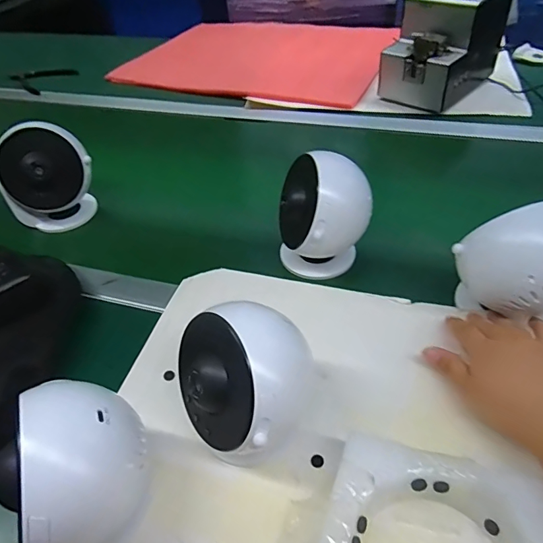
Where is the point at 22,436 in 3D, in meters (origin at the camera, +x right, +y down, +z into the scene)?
(-0.140, 0.093, 0.239)

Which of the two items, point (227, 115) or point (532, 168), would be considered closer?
point (227, 115)

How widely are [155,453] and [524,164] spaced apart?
3.513 ft

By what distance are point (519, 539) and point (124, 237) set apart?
1.746 ft

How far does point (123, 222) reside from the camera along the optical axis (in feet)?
1.978

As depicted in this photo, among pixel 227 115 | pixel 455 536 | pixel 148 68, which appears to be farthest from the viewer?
pixel 148 68

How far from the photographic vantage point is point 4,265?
1.489 feet

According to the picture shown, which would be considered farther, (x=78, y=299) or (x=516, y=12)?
(x=516, y=12)

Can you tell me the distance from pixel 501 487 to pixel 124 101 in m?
0.873

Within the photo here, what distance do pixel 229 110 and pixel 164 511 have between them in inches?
26.81

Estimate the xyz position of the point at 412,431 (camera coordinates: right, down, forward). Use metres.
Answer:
(0.112, 0.129, 0.341)

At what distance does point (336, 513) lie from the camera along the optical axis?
0.278 m

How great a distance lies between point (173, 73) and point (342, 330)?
2.422 feet

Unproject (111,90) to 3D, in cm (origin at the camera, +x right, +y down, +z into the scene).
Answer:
(-33.6, -37.8, 93.8)

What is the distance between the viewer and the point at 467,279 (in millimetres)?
393

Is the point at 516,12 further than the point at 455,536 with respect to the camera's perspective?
Yes

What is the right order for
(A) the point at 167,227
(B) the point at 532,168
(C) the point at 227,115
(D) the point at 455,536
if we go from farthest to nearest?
(B) the point at 532,168, (C) the point at 227,115, (A) the point at 167,227, (D) the point at 455,536

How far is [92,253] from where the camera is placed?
59.1 cm

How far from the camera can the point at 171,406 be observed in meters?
0.390

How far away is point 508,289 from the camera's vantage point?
36.3 centimetres

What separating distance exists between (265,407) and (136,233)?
1.305 ft

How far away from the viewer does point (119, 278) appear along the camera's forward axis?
1.645 feet

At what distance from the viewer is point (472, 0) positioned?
2.212ft
